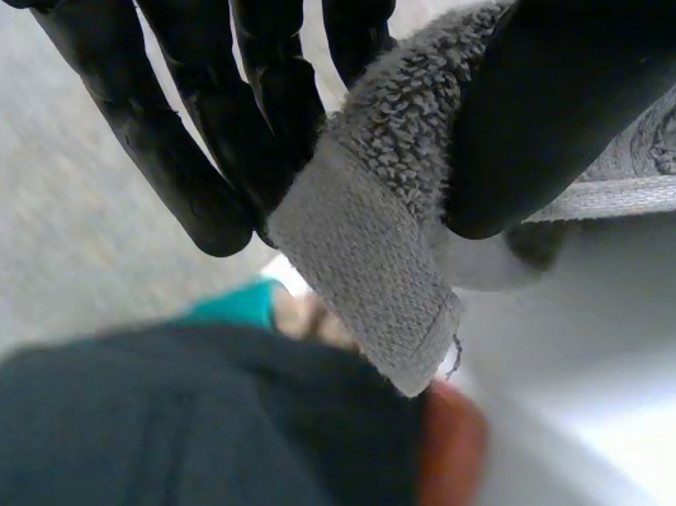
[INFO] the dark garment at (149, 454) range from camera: 19.0cm
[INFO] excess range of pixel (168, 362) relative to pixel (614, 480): 3.3cm
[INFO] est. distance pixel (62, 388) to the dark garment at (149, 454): 5.2cm
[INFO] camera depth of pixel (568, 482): 19.2cm
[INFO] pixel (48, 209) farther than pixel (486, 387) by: 27.9cm
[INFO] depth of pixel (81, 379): 21.2cm
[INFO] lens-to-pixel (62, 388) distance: 20.9cm
